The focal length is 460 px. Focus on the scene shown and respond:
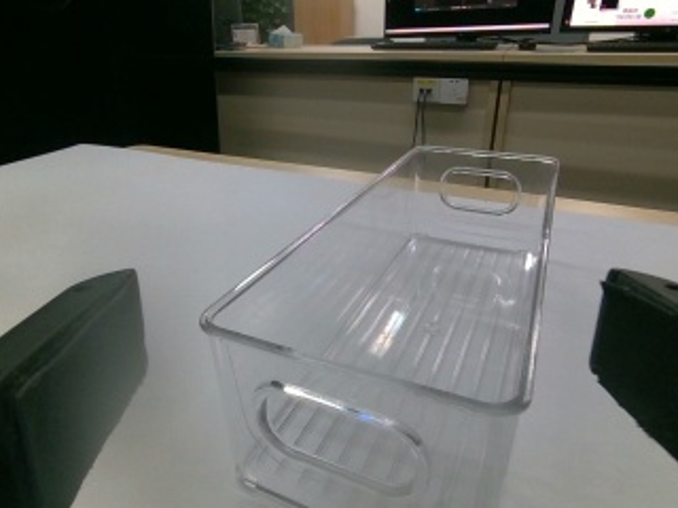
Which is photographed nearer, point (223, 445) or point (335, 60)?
point (223, 445)

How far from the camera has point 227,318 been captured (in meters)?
0.157

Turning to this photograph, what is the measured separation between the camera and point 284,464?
0.170m

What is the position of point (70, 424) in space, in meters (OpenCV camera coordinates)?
(-0.037, 0.023, 0.062)

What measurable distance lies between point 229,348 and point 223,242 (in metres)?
0.239

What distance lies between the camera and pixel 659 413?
0.255ft

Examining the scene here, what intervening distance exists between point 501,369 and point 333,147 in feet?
5.052

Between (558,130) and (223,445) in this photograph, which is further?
(558,130)

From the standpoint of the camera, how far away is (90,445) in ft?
0.220

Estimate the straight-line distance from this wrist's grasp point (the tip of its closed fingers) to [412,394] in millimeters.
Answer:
35

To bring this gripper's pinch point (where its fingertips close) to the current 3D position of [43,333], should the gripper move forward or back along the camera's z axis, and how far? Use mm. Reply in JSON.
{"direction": "back", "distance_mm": 51}

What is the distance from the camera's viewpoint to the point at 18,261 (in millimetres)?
342

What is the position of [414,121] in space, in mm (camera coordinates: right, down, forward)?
(250, -441, 1538)

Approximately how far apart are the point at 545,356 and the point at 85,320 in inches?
9.13

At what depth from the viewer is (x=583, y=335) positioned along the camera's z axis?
258mm

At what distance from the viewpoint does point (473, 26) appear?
1.678 meters

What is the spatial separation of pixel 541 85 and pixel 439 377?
1371 millimetres

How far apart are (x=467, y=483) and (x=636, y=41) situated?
1.758m

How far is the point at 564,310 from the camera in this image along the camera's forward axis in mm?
280

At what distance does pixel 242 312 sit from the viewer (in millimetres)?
165

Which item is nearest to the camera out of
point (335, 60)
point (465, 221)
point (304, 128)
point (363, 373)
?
point (363, 373)

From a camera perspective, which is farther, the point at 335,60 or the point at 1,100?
the point at 335,60

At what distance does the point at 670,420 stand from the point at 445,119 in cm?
153.1

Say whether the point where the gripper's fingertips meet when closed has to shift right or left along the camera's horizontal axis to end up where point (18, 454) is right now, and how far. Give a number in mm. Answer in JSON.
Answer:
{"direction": "left", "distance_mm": 43}

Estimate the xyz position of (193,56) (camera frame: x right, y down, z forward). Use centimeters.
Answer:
(-43.8, -59.8, 136.9)

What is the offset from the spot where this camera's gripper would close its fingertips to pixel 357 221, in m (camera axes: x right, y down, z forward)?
(0.004, -0.024, 0.143)

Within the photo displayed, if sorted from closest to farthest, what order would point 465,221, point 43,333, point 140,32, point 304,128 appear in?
point 43,333, point 465,221, point 140,32, point 304,128
